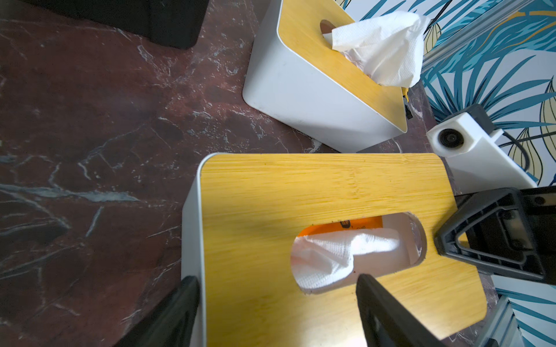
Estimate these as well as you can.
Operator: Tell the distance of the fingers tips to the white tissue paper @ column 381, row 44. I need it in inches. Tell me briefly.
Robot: About 9.4 in from the white tissue paper @ column 381, row 44.
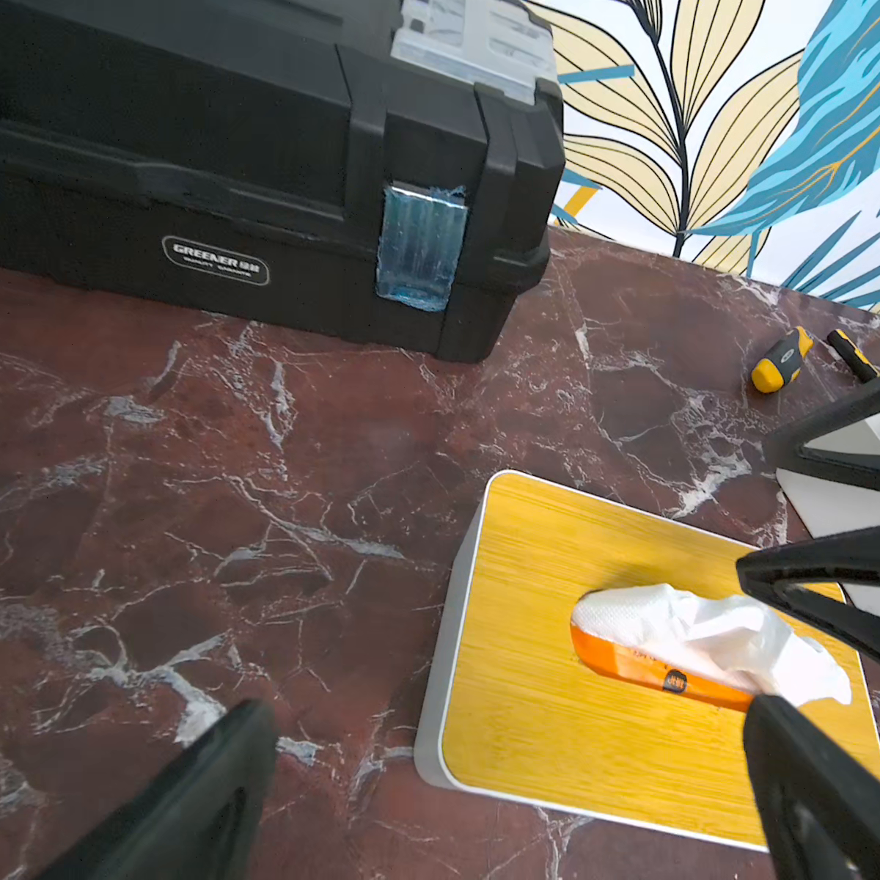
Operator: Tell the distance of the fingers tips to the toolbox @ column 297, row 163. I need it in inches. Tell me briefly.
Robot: About 10.9 in from the toolbox @ column 297, row 163.
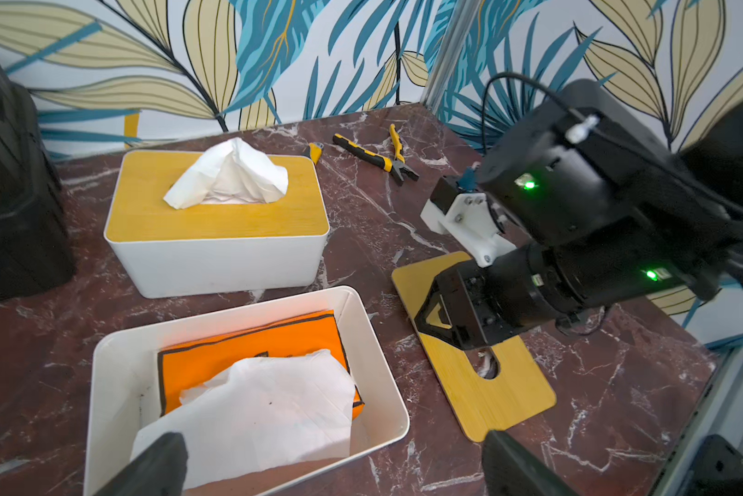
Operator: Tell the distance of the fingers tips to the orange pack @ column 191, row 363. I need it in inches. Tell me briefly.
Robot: About 7.5 in from the orange pack @ column 191, row 363.
